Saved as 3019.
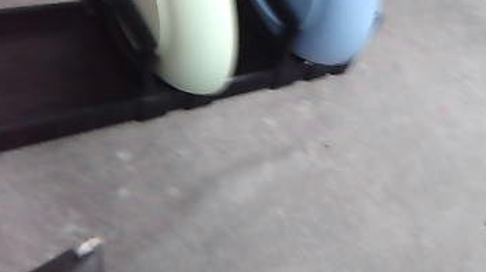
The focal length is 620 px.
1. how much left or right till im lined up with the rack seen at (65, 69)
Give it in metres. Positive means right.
-0.208
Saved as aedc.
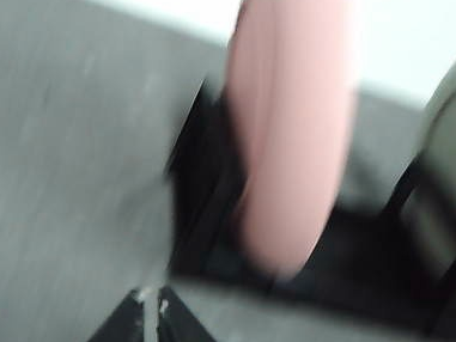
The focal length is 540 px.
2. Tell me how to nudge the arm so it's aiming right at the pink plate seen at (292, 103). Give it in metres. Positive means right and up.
(+0.065, +0.013)
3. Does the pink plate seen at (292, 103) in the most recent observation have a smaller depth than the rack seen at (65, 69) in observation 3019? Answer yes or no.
yes
